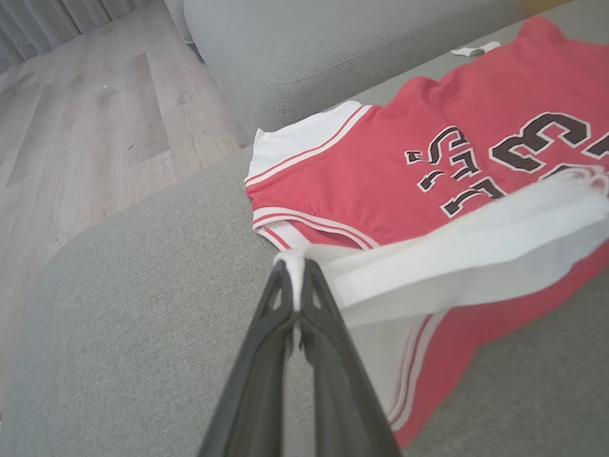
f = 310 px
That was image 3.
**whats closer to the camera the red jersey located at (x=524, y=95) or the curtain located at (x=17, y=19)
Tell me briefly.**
The closer one is the red jersey.

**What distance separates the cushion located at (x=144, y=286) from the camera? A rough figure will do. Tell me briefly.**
About 269 mm from the camera.

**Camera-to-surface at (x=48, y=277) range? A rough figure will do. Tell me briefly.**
Looks like 330 mm.

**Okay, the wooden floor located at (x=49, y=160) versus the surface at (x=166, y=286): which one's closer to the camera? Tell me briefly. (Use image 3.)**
That's the surface at (x=166, y=286).

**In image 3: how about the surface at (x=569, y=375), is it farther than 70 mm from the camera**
yes

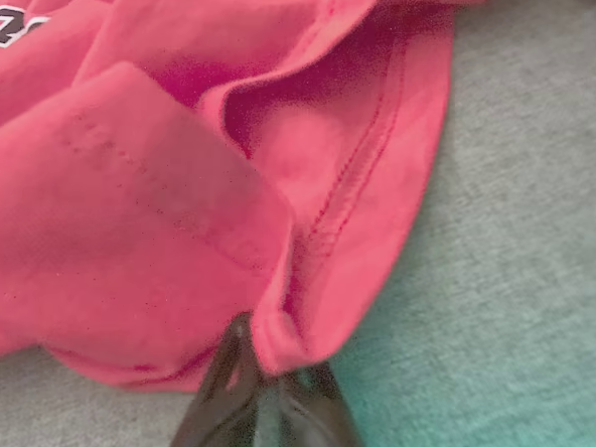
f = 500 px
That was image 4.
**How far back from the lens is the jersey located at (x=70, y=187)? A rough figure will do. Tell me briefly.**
I'd say 89 mm.

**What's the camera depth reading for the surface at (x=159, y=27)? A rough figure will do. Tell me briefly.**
It's roughly 127 mm from the lens.

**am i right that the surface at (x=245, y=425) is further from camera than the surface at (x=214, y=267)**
no

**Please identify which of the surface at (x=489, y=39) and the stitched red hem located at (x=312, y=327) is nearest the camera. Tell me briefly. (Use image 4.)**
Pretty sure it's the stitched red hem located at (x=312, y=327).

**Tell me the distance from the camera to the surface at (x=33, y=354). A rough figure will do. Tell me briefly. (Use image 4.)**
That's 113 mm.

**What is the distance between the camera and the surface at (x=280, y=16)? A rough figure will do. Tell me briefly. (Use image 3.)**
It's 660 mm away.

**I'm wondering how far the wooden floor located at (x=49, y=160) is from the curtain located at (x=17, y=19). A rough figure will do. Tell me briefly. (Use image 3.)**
roughly 2340 mm

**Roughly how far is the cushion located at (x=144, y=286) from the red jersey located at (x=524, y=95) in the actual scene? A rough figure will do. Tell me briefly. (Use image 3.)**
Just about 388 mm.

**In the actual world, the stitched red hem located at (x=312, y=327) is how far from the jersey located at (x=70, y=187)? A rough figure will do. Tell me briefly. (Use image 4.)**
My estimate is 52 mm.

